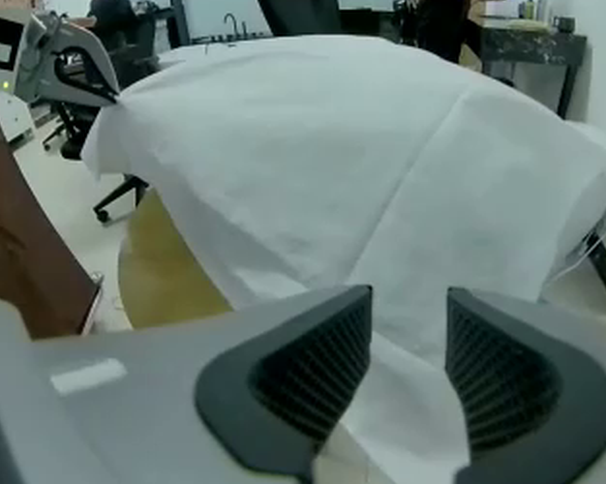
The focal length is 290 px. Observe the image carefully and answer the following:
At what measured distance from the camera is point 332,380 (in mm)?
106

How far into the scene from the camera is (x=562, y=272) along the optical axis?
0.875 meters

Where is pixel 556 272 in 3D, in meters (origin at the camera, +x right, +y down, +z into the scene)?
(0.956, 0.194, 0.897)

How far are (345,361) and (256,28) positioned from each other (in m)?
3.280

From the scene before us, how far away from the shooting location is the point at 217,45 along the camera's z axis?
8.796ft

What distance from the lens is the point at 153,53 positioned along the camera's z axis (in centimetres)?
154.1

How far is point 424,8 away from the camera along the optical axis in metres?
1.047

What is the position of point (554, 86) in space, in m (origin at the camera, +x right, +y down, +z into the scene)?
(1.219, -0.717, 0.928)

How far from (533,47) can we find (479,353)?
4.384ft

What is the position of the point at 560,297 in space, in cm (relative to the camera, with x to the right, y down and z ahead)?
(91.6, 28.6, 85.2)

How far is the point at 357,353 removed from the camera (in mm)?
115

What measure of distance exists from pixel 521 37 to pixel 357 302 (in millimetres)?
1312

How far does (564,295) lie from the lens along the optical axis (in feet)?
2.774

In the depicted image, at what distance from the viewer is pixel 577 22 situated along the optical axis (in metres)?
0.638

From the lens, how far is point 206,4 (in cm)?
253.6
